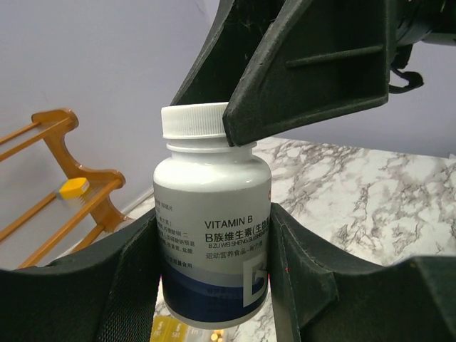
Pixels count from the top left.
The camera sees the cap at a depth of 3.9 inches.
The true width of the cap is 0.5 inches.
